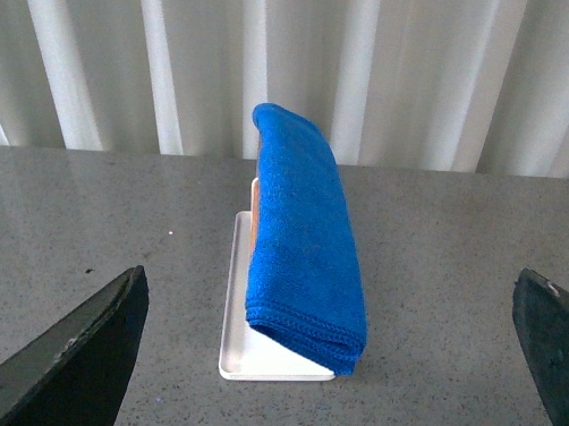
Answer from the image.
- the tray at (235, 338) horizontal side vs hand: left
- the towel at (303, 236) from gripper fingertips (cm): 26
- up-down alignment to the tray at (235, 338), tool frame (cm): 27 down
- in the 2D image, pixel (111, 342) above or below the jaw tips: below
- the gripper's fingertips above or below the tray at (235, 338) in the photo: above
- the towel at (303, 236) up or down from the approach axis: down
